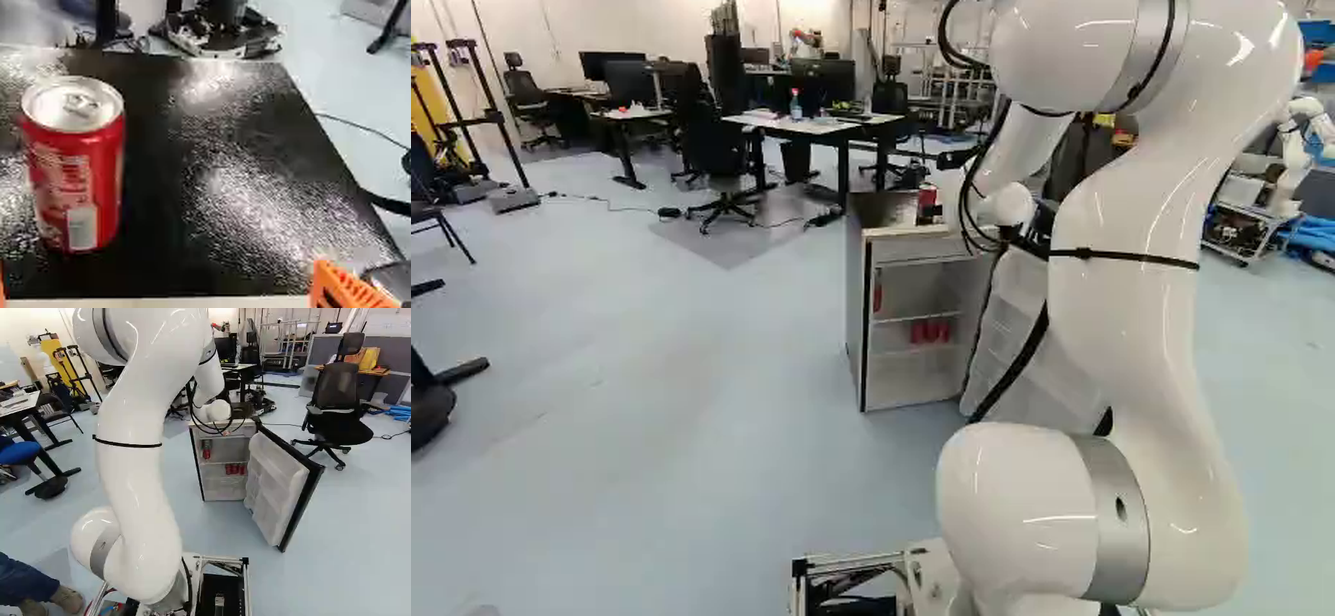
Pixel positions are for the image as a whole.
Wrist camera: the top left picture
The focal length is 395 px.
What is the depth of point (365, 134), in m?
1.968
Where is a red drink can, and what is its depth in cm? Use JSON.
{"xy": [75, 162], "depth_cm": 21.1}
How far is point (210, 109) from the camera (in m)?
0.415
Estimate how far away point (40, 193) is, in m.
0.233
